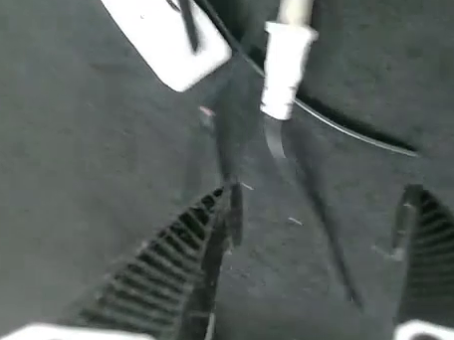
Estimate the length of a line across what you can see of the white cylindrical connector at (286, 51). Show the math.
Real span ≈ 1.7 cm
Edge pixels: (268, 45), (306, 58)
Apparent span = √((306 − 268)² + (58 − 45)²) = 40 px
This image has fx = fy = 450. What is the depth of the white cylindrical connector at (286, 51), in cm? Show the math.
Depth = focal length × real span ÷ apparent span = 450 × 1.7 ÷ 40 = 19.1 cm
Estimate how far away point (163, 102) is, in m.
0.217
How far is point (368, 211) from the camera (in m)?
0.220
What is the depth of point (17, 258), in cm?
28.2
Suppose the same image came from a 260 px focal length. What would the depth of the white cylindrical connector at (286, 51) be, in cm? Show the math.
Depth = focal length × real span ÷ apparent span = 260 × 1.7 ÷ 40 = 11.1 cm
